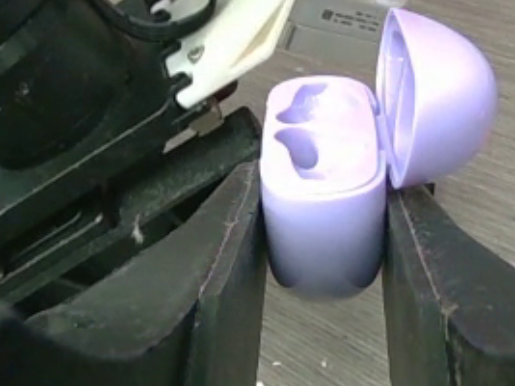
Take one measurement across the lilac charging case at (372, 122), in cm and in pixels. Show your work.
True span ≈ 4.7 cm
Endpoints: (269, 251), (449, 29)
Span in pixels = √((449 - 269)² + (251 - 29)²) = 286 px
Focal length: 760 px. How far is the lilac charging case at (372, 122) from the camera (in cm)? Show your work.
Depth = focal length × true span / span in pixels = 760 × 4.7 / 286 = 12.5 cm
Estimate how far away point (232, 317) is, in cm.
9.8
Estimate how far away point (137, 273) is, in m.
0.093
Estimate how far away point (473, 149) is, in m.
0.123
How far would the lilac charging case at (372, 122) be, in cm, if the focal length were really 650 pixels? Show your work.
Depth = focal length × true span / span in pixels = 650 × 4.7 / 286 = 10.7 cm
